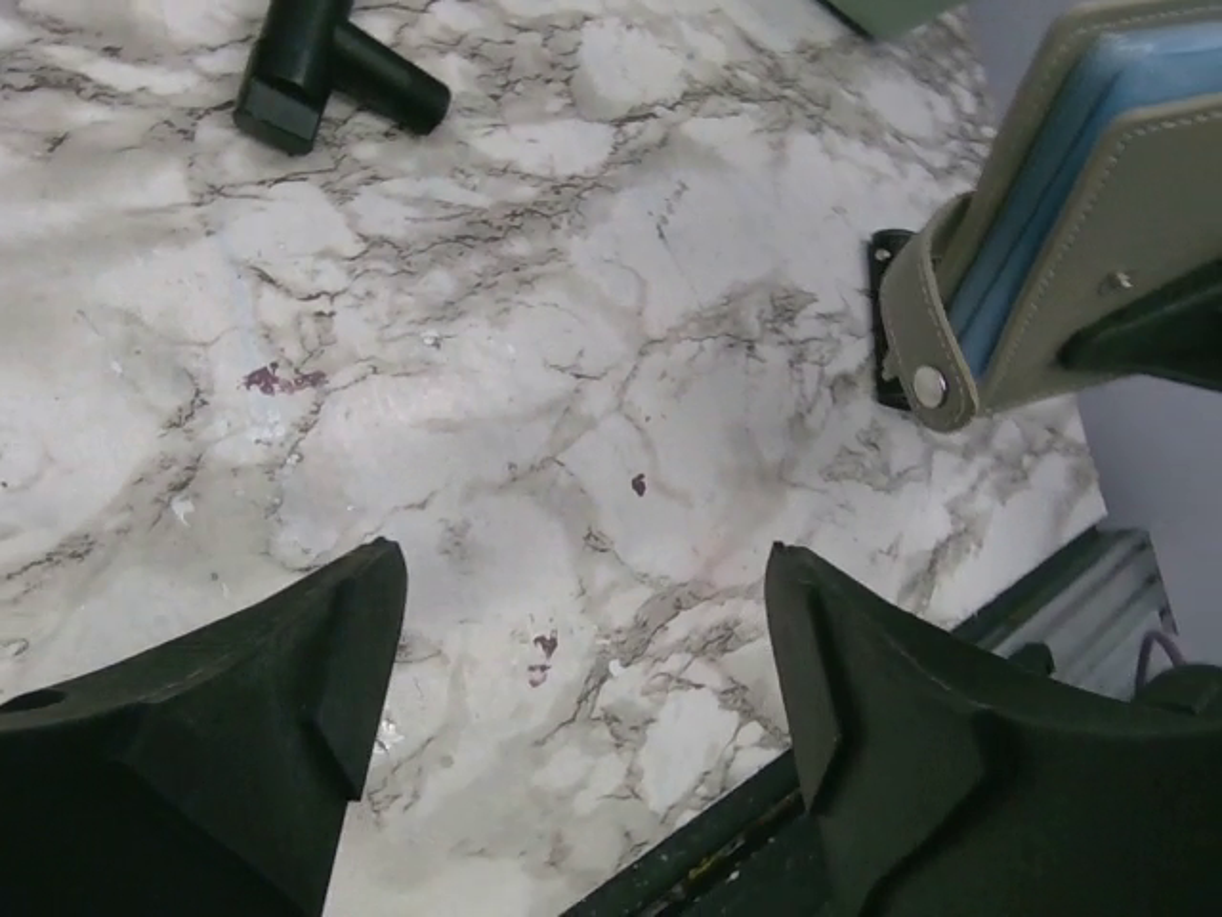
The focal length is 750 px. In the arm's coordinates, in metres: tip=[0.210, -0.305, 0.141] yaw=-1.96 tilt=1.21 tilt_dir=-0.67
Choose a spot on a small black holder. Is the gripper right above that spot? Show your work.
Small black holder: at (312, 52)
Where the gripper would land: (371, 597)
Offset right in the picture ≈ -0.043 m
Offset up in the picture ≈ 0.169 m
Picture right, in the arm's axes = (cos(yaw), sin(yaw)) = (cos(-1.96), sin(-1.96)) = (-0.379, -0.925)
Picture up, in the arm's axes = (-sin(yaw), cos(yaw)) = (0.925, -0.379)
Move = offset right * picture right + offset up * picture up = -0.043 * (-0.379, -0.925) + 0.169 * (0.925, -0.379) = (0.173, -0.024) m
New position = tip + move = (0.210, -0.305) + (0.173, -0.024) = (0.383, -0.329) m
Distance to move = sqrt(0.173^2 + (-0.024)^2) = 0.175 m
Lined up (within 0.02 m)? 0.175 >= 0.02, so no
